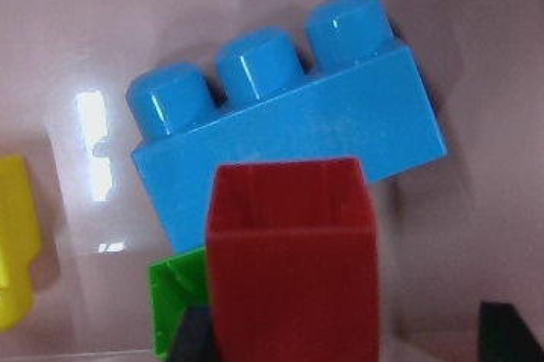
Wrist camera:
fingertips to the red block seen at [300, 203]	3.2 centimetres.
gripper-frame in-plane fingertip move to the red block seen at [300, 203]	Left 1.1 centimetres and up 3.0 centimetres.
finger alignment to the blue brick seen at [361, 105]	Right 0.9 centimetres and up 4.5 centimetres.
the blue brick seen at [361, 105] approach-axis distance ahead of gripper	6.8 centimetres.
